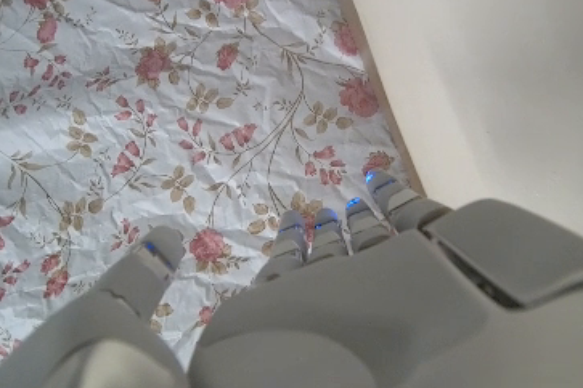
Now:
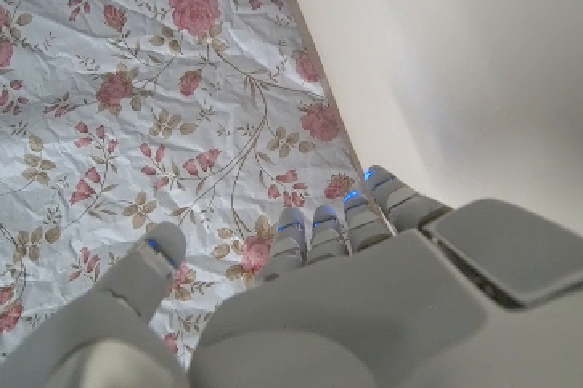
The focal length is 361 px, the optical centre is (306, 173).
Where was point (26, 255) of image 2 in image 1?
[71, 225]
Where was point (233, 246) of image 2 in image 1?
[269, 222]
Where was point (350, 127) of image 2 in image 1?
[393, 102]
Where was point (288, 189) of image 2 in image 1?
[325, 167]
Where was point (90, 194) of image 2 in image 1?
[130, 167]
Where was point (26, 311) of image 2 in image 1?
[72, 278]
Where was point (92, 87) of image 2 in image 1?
[131, 61]
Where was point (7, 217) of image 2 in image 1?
[53, 187]
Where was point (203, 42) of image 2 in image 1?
[239, 15]
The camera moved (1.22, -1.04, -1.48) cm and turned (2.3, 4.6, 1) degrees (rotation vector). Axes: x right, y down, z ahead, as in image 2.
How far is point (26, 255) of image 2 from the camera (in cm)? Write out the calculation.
Same point in image 1: (71, 225)
Lens distortion: small, but non-square pixels can throw off triangulation
Estimated depth ≈ 50.9 cm
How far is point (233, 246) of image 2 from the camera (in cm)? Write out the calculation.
Same point in image 1: (269, 222)
Lens distortion: small, but non-square pixels can throw off triangulation
Estimated depth ≈ 50.7 cm
